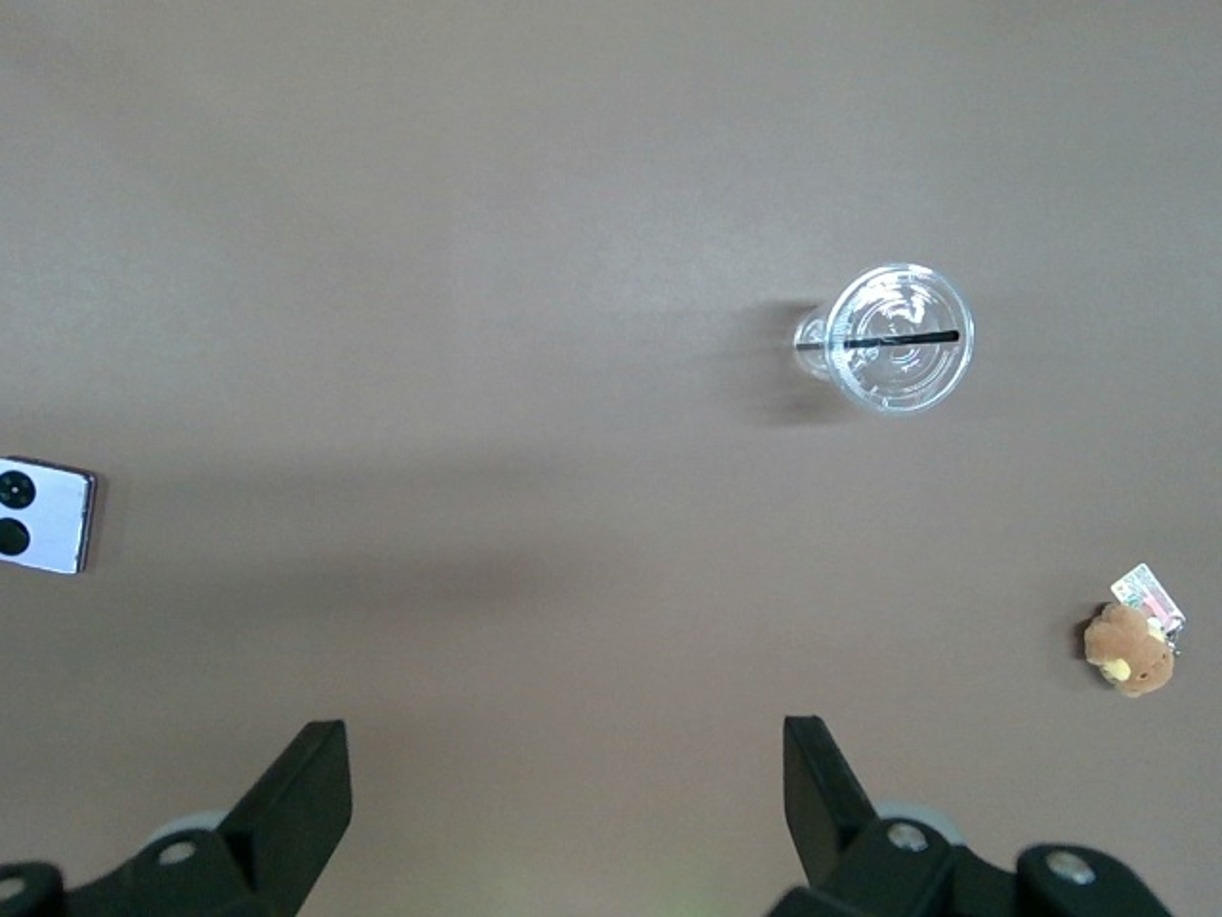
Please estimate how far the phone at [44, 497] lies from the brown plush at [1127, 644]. 90.7 cm
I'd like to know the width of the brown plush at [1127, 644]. 7.5 cm
